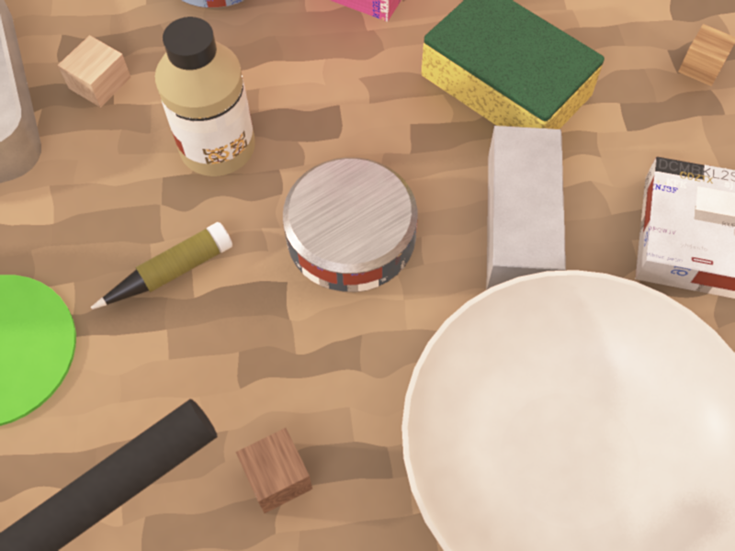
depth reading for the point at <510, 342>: 528 mm
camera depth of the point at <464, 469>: 501 mm
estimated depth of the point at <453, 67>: 607 mm
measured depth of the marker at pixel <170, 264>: 554 mm
